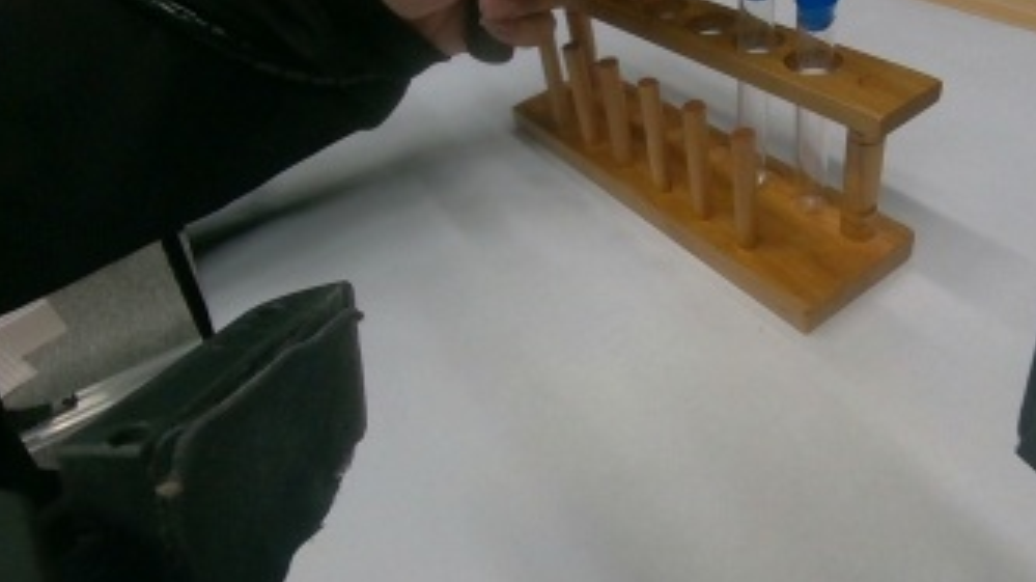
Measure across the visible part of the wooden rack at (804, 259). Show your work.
True span ≈ 20.3 cm
Opposite edges: (578, 2), (910, 234)
Apparent span = √((910 − 578)² + (234 − 2)²) = 405 px
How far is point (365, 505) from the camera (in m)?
0.243
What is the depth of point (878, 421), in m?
0.240
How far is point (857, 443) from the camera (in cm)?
23.5
